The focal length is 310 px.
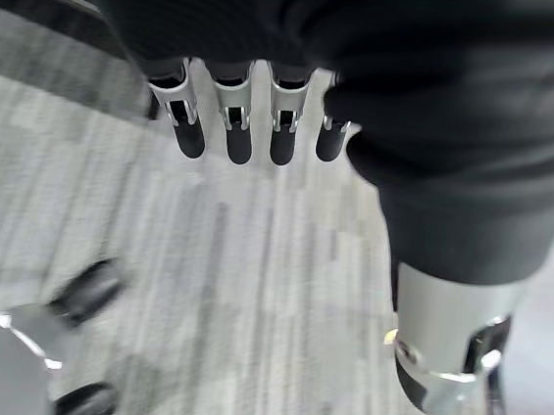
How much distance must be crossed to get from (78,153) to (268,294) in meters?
0.466

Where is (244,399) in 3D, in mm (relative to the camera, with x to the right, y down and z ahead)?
(-63, 378, 591)

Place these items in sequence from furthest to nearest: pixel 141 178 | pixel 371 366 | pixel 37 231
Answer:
pixel 371 366
pixel 141 178
pixel 37 231

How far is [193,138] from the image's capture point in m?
0.160

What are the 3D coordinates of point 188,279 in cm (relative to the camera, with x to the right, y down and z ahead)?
(-17.5, 14.4, 60.8)

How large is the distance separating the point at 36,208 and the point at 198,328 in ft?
1.154

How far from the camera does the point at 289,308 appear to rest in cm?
69.1

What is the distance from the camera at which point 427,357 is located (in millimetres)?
85

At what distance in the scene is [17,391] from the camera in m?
0.213

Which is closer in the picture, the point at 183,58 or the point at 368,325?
the point at 183,58

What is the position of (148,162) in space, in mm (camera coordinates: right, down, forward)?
(-262, -91, 636)

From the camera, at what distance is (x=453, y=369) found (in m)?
0.084

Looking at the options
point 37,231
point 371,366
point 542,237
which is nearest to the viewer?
point 542,237

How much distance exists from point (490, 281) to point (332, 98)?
0.053 metres

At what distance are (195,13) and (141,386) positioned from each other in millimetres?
619

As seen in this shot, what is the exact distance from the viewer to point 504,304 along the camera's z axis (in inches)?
2.70

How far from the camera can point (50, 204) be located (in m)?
0.540

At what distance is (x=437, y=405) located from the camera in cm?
9.9

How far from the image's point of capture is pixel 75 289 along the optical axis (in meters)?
0.520

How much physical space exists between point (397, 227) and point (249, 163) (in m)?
0.694

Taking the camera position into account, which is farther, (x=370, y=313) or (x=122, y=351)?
(x=370, y=313)

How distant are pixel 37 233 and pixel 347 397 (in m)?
0.714

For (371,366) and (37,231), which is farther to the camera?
(371,366)
